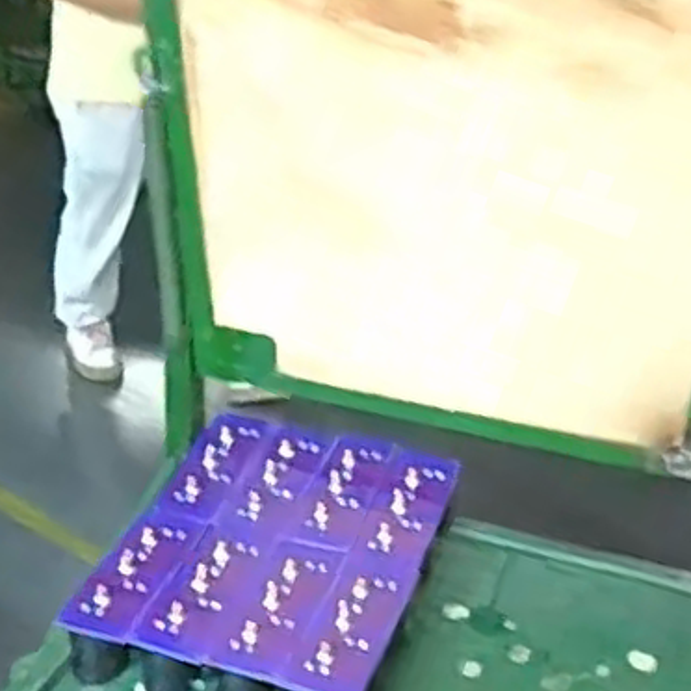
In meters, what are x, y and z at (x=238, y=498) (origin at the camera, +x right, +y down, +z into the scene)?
(-0.085, 0.123, 0.880)

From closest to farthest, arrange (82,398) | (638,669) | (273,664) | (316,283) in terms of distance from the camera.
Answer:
(273,664) → (638,669) → (316,283) → (82,398)

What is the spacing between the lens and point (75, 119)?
231.5cm

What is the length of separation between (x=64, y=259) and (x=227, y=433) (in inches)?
65.40

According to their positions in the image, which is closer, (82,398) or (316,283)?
(316,283)

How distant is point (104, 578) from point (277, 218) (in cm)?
30.1

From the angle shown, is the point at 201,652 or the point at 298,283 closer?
the point at 201,652

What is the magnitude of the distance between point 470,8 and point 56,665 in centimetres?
52.1

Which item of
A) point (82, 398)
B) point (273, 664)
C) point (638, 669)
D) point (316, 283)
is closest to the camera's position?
point (273, 664)

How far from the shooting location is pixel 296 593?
781 millimetres

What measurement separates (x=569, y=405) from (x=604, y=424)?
33 millimetres

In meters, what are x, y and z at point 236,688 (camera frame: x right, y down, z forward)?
(-0.074, 0.233, 0.744)

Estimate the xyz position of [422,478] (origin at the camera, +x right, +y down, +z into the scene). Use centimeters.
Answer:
(6.3, 10.9, 89.1)

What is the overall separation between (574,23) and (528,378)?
302 mm

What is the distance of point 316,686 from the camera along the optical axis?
28.07 inches

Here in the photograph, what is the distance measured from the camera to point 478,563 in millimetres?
898

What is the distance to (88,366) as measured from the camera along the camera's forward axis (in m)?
2.727

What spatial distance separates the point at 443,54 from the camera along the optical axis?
0.716m

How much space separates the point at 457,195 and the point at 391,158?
5.8 cm

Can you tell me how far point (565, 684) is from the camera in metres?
0.786

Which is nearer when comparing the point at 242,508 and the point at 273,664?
the point at 273,664

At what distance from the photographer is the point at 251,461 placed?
91.8cm

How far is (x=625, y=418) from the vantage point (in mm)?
837
